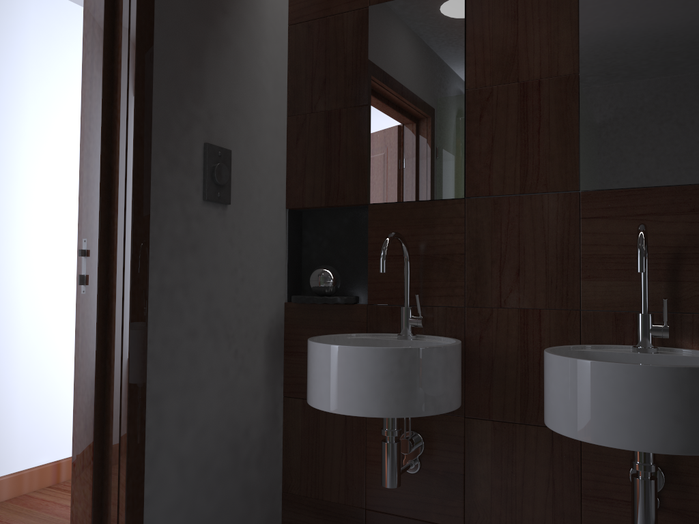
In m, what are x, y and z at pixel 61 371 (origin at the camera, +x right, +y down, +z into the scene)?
(-1.46, 0.56, 3.08)

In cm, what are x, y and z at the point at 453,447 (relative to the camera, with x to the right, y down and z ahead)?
(30, 54, 175)

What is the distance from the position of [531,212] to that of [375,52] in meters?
0.72

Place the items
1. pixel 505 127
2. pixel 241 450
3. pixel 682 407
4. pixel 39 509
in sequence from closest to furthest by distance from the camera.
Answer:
pixel 682 407 → pixel 505 127 → pixel 241 450 → pixel 39 509

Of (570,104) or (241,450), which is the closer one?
(570,104)

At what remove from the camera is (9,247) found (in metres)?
2.85

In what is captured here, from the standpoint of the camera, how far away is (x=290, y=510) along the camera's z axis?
79.1 inches

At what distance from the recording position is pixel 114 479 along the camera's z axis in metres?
1.46

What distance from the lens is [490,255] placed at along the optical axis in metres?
1.73

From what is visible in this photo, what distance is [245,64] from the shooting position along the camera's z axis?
1.88m

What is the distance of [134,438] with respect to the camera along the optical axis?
1475 mm

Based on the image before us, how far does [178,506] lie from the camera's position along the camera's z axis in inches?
63.2

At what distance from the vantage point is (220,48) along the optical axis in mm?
1771

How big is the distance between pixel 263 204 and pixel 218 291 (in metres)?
0.35

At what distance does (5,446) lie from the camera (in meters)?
2.82

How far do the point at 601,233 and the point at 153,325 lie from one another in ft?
3.89

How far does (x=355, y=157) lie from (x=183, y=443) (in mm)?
997

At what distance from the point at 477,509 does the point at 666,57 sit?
131 cm

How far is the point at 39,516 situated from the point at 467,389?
6.62ft

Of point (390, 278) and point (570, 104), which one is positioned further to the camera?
point (390, 278)

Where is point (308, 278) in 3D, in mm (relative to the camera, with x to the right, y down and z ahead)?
(-147, 59, 2148)

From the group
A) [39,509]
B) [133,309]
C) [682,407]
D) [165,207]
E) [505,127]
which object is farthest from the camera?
[39,509]

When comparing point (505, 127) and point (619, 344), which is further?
point (505, 127)
